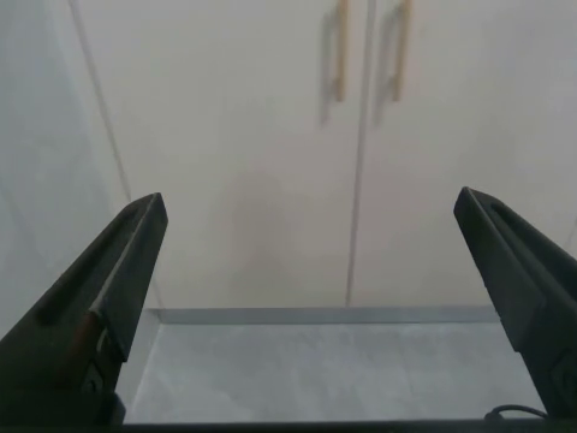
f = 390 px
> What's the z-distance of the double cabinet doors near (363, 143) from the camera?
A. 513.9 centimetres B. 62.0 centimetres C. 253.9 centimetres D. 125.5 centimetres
B
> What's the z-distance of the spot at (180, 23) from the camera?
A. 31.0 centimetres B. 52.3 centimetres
B
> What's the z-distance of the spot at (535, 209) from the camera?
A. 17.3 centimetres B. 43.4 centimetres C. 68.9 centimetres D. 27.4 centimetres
C
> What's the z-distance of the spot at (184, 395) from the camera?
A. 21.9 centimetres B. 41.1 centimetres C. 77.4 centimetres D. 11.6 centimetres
C
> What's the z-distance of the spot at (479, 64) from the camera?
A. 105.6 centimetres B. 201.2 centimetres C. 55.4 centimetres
C
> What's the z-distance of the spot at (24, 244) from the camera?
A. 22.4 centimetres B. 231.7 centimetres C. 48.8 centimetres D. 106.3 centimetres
C
